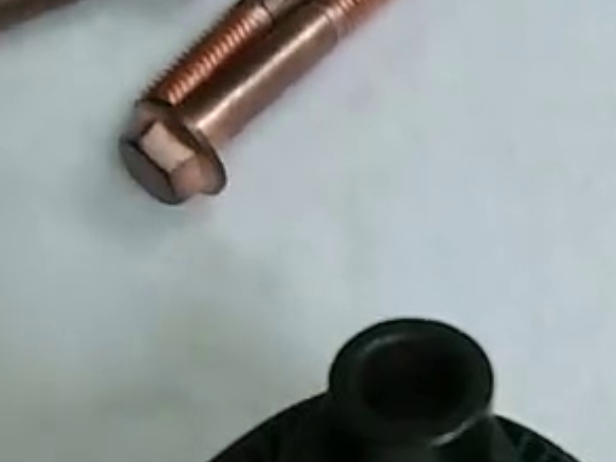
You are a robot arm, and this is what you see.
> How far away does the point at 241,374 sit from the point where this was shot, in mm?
From where the picture was taken, the point at 241,374 is about 168 millimeters away.
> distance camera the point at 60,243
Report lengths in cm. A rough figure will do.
The estimated depth of the point at 60,243 from the camera is 18 centimeters.
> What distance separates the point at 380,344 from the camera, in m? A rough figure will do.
The distance between the lens and the point at 380,344 is 0.11 meters.
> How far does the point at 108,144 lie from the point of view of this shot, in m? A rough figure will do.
The point at 108,144 is at a depth of 0.18 meters.
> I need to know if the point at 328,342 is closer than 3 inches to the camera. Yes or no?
No
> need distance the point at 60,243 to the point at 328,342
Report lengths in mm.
Going straight from the point at 60,243 to the point at 328,342 covers 50 millimeters.
